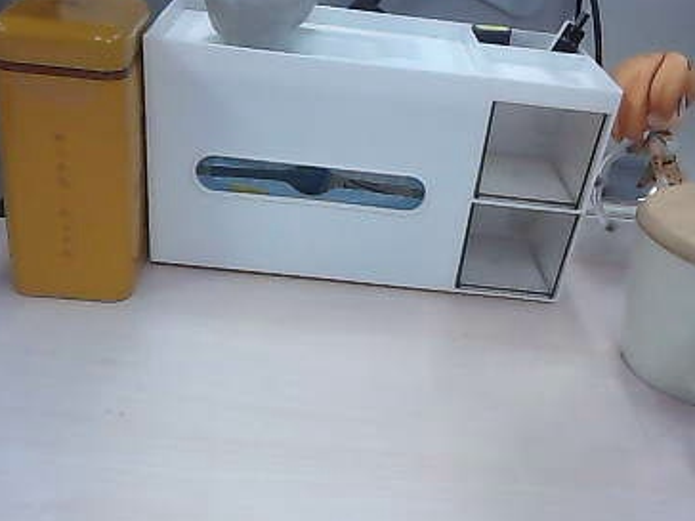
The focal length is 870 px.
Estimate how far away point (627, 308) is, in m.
0.435
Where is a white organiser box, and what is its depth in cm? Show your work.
Location: (459, 144)
Edges: (147, 123), (595, 168)
Size in the image = √((595 - 147)² + (168 - 123)²) = 450 px
Real size ≈ 23.1 cm
Distance = focal length × real size / size in the image = 870 × 23.1 / 450 = 44.7 cm
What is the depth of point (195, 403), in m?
0.377
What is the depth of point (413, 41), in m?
0.476
